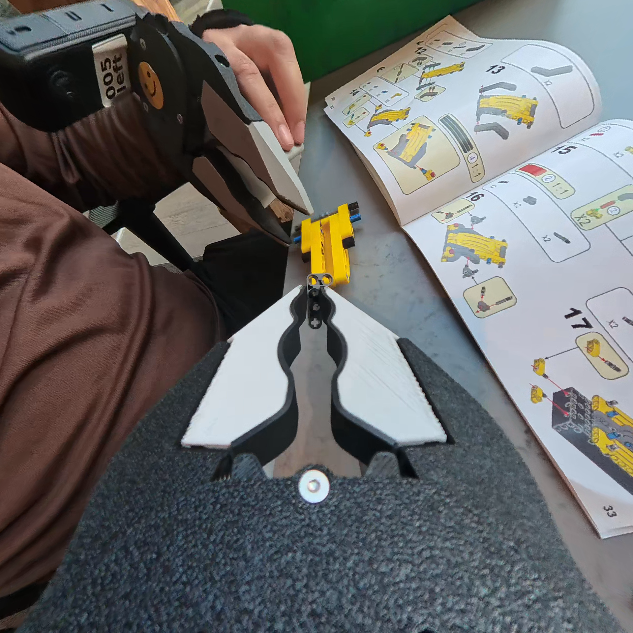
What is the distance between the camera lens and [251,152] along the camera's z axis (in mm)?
176

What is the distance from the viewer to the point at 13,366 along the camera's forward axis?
0.639ft

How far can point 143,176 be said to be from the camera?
0.33 metres

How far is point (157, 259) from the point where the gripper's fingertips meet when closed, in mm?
1466

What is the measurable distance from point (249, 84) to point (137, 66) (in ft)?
0.28

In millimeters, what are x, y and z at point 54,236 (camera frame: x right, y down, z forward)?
(-242, -74, 246)

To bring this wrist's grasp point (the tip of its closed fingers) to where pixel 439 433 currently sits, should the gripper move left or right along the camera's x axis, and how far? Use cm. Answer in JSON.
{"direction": "right", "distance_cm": 3.1}

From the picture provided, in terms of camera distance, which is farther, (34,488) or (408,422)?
(34,488)

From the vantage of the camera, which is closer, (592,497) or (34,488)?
(592,497)

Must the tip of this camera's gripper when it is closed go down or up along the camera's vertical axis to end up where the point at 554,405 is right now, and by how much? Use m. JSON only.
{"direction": "down", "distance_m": 0.056}

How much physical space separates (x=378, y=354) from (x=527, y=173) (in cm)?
16.0

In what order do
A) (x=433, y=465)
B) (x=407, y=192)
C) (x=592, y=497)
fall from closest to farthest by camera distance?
(x=433, y=465) → (x=592, y=497) → (x=407, y=192)

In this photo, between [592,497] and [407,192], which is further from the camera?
[407,192]

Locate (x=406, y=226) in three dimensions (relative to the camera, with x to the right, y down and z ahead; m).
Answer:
(0.063, -0.063, 0.186)

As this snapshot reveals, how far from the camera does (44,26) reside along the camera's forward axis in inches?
5.59

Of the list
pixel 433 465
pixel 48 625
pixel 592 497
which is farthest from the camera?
pixel 592 497

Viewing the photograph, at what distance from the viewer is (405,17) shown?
0.796ft

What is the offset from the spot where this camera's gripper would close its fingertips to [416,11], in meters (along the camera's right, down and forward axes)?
(0.090, -0.260, 0.085)

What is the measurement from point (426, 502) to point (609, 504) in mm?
123

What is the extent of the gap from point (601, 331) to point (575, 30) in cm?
22.4

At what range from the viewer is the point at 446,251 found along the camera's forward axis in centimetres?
16.1

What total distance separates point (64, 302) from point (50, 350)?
44mm

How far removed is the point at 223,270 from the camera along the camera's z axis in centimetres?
39.8

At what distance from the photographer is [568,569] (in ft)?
0.15

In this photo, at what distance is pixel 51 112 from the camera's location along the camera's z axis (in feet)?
0.51

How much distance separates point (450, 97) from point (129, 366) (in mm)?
333

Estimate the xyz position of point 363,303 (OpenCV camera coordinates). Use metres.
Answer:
(0.032, -0.009, 0.184)
